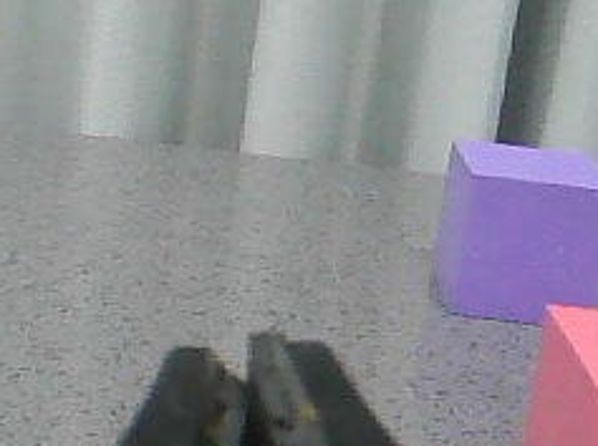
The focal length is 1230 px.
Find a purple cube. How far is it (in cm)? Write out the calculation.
Location: (528, 238)
Edge pixels: (515, 319), (541, 150)
Span in pixels = √((541 - 515)² + (319 - 150)²) = 171 px
True span ≈ 7.3 cm
Distance = focal length · true span / span in pixels = 1230 · 7.3 / 171 = 52.5 cm
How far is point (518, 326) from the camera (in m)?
0.49
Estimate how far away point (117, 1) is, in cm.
70.1
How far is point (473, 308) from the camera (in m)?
0.50
